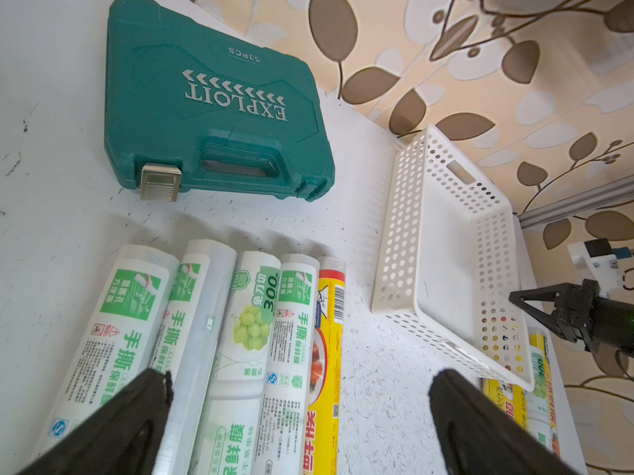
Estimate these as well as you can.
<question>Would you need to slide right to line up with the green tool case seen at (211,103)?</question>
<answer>no</answer>
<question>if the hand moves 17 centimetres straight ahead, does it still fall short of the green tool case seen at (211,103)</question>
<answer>yes</answer>
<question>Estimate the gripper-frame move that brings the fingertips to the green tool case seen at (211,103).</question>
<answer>left by 9.3 centimetres / up by 6.4 centimetres / forward by 25.0 centimetres</answer>
